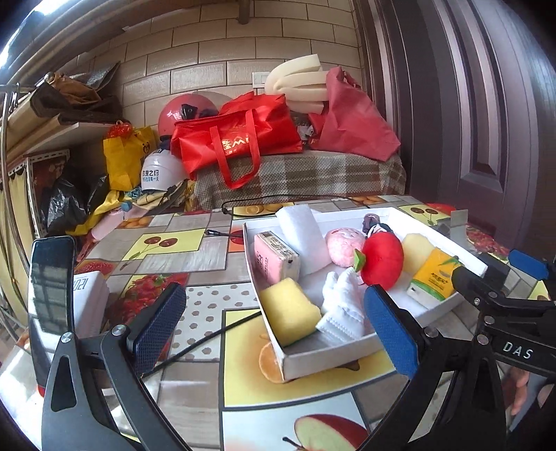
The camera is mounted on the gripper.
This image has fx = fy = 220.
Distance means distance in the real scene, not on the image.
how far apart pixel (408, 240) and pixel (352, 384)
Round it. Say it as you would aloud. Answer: Twenty centimetres.
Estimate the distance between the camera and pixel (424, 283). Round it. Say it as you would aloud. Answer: Nineteen centimetres.
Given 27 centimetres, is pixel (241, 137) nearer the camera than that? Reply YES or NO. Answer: NO.
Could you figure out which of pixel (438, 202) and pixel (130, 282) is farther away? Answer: Pixel (438, 202).
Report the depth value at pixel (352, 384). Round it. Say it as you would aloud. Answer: Thirteen centimetres.
